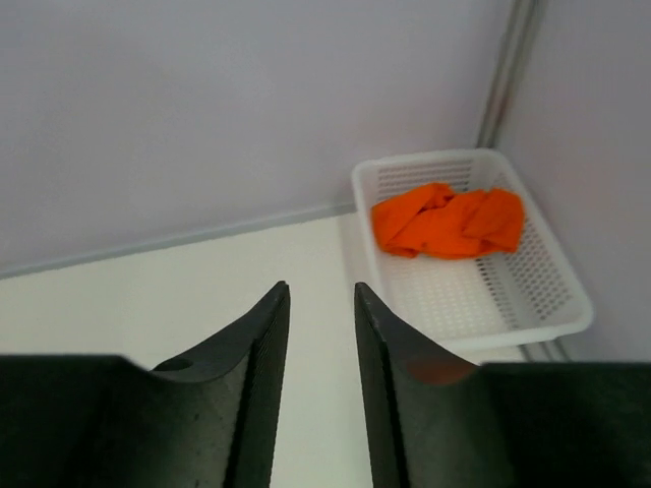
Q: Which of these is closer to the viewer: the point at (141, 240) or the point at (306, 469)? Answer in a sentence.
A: In the depth comparison of the point at (141, 240) and the point at (306, 469), the closer one is the point at (306, 469).
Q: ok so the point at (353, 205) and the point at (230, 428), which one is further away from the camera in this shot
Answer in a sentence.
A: Of the point at (353, 205) and the point at (230, 428), the more distant from the viewpoint is the point at (353, 205).
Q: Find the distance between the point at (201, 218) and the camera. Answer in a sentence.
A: The camera is separated from the point at (201, 218) by 72.6 cm.
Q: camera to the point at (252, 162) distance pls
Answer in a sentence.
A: Looking through the camera, the point at (252, 162) is about 65.1 cm away.
